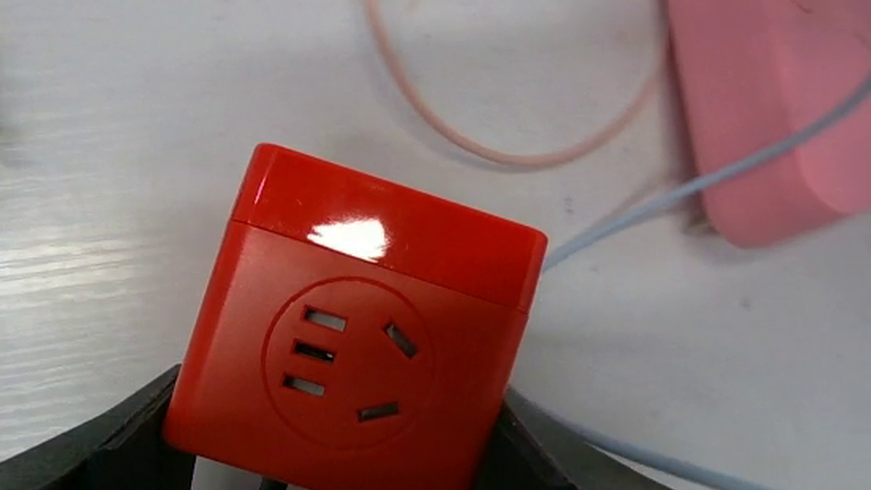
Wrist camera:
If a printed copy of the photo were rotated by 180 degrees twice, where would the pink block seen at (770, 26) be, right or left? right
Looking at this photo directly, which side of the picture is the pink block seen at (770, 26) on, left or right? right
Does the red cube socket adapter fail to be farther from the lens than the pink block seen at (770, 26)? yes
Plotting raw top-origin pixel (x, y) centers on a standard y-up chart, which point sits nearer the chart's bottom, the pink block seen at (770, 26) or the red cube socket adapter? the pink block
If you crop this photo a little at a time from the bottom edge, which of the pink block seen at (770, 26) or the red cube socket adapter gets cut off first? the red cube socket adapter
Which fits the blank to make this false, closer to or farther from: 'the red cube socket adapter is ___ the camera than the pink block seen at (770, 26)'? farther from
